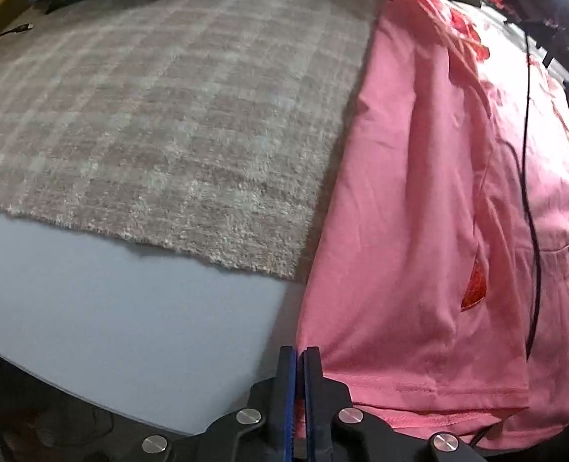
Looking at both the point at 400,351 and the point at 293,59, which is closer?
the point at 400,351

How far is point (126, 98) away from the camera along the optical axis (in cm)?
19.5

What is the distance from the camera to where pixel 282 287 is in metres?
0.155

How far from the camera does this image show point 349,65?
0.778ft

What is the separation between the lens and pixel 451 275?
0.166 meters

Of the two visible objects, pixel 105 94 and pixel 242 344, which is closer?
pixel 242 344

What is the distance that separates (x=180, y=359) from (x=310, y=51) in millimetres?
255

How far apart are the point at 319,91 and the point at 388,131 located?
0.195 ft

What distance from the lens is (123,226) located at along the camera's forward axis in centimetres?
15.6

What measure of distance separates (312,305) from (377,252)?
0.051 metres

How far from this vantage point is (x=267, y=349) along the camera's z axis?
0.467 feet

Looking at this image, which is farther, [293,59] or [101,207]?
[293,59]

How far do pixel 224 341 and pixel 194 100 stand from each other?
162 millimetres

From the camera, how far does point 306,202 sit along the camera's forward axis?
0.578 feet

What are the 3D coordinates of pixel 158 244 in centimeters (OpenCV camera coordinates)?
(-6.8, 0.5, 15.4)

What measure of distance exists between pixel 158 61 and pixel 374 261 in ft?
0.763

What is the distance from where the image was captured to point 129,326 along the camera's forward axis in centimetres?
13.8

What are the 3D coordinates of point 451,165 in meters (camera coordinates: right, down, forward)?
(0.122, -0.052, 0.199)

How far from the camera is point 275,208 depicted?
0.171m

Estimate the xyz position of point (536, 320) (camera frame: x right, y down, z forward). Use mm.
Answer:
(191, 60, 165)
